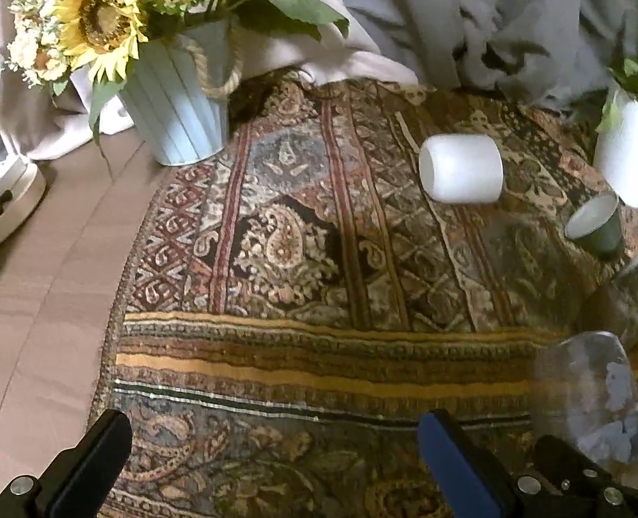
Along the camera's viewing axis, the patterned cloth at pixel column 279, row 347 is 22.5 centimetres out.
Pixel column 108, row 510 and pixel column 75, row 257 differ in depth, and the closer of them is pixel column 108, row 510.
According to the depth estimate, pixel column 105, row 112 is 45.2 centimetres from the camera.
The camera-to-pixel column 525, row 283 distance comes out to 26.1 centimetres.
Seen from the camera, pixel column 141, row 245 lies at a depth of 29.3 centimetres.
